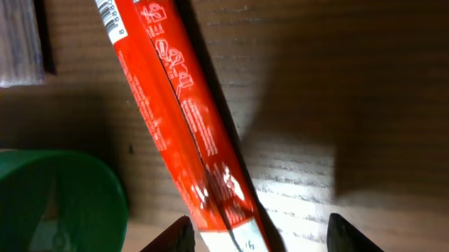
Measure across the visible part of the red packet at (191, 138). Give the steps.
True size ~ 2.8 cm
Opposite edges: (160, 152), (223, 126)
Size in pixels = sqrt((223 - 160)**2 + (152 - 126)**2) = 68 px
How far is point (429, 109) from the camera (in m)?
0.088
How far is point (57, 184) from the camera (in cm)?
9.7
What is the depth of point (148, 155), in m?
0.119
